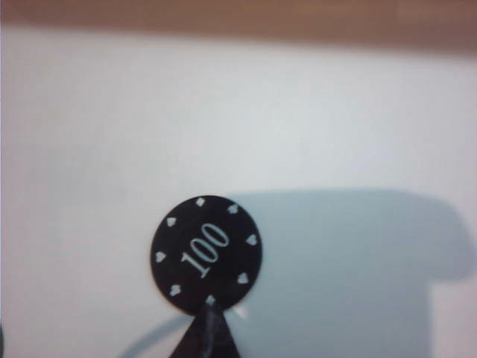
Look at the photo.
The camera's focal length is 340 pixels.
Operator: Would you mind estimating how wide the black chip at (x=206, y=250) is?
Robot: 38 mm.
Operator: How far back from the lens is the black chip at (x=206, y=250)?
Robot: 111 mm.
